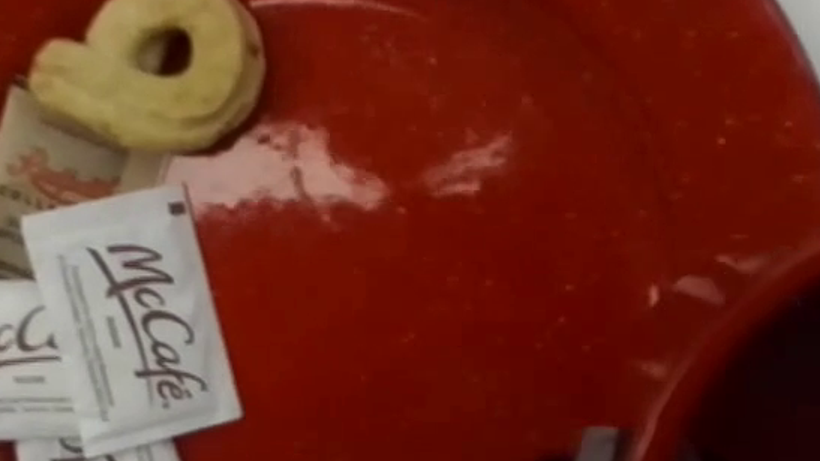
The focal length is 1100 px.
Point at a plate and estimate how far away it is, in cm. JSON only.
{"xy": [537, 144], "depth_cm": 27.8}
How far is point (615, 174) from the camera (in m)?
0.275
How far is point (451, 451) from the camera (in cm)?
29.6
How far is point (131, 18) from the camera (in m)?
0.270
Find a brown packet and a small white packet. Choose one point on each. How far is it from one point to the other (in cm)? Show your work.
Brown packet: pixel (57, 169), depth: about 28.8 cm
Small white packet: pixel (110, 249), depth: about 28.9 cm
Difference across the image: about 2.5 cm
Depth difference = 28.9 - 28.8 = 0.1 cm
Distance = sqrt(difference across the image^2 + depth difference^2) = sqrt(2.5^2 + 0.1^2) = 2.5 cm
